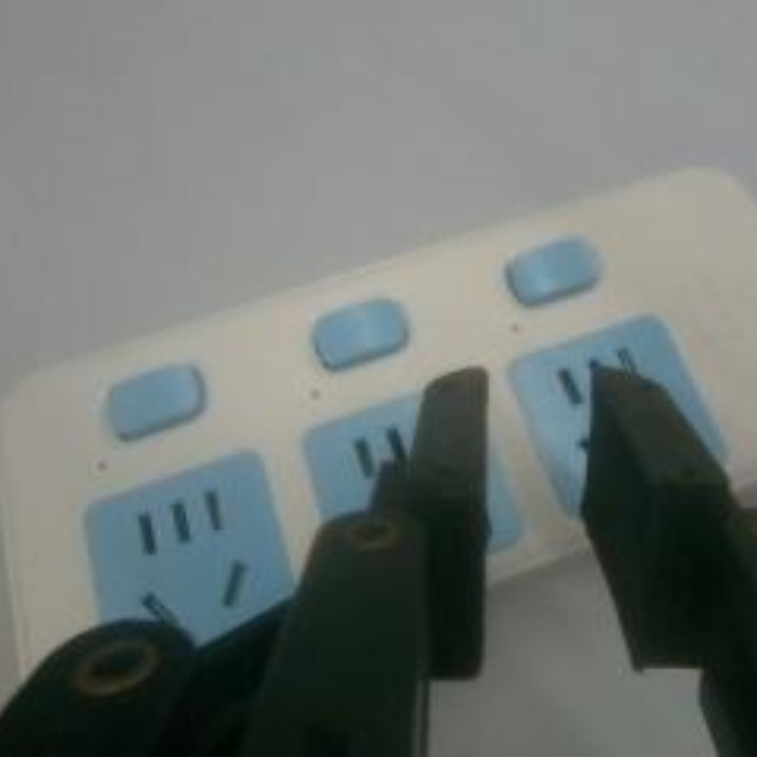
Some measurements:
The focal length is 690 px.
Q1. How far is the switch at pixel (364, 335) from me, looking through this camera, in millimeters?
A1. 140 mm.

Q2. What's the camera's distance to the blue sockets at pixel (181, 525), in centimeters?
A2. 12.7 cm.

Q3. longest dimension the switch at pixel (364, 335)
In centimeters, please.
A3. 1.9 cm.

